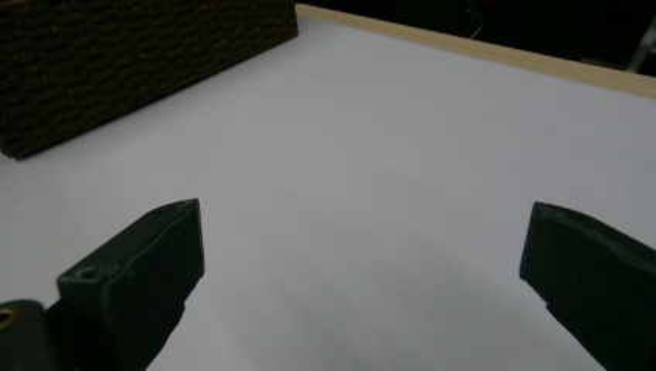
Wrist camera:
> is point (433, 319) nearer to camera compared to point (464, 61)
Yes.
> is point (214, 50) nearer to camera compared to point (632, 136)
No.
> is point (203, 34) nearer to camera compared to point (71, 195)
No.
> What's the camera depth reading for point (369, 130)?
Around 315 mm.
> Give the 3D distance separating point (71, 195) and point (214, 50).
Around 232 mm.
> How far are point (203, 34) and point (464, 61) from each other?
Around 312 mm.
